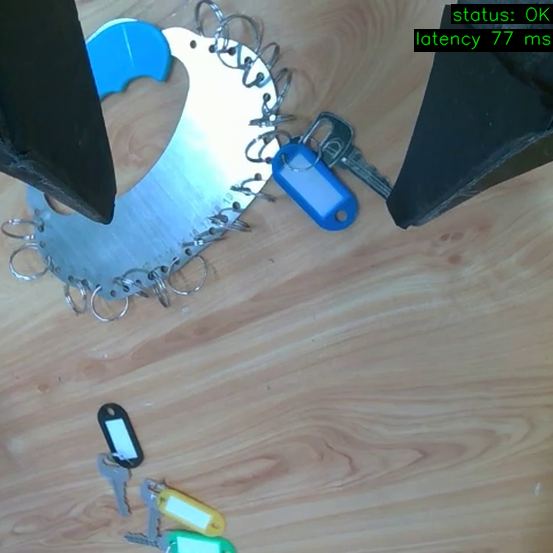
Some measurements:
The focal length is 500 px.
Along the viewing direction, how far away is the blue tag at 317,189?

Somewhere near 235 mm.

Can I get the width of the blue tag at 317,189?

Approximately 21 mm.

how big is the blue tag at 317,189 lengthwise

I'd guess 48 mm.

